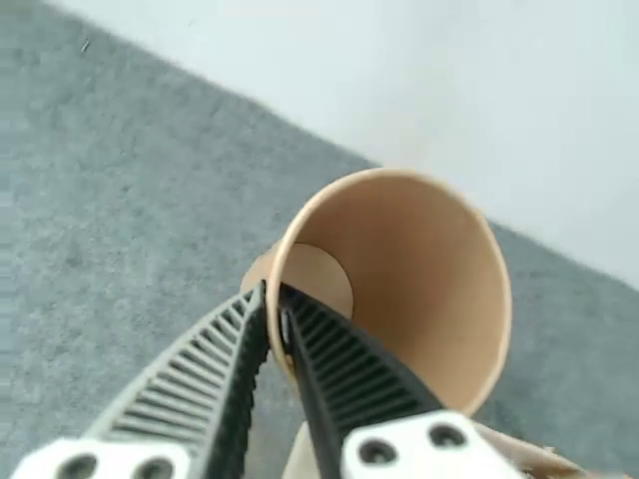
### Along the viewing direction, how far away is the spot at pixel (621, 382), in meters?
0.447

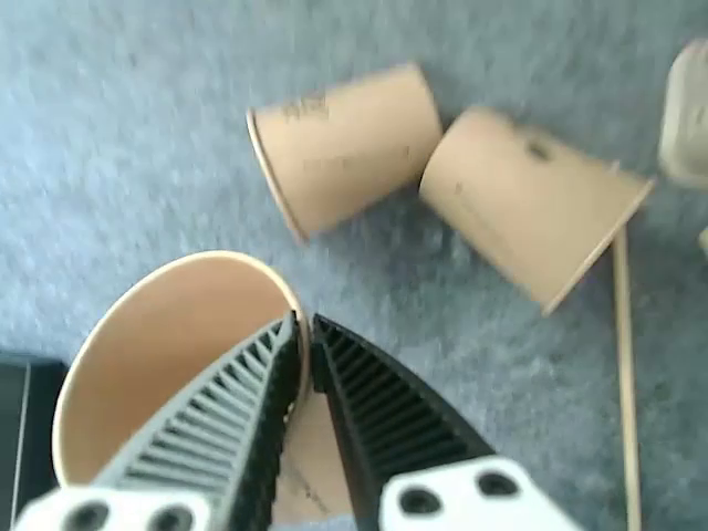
### Along the viewing direction, how far away is the cup at (155, 344), in meters?
0.183

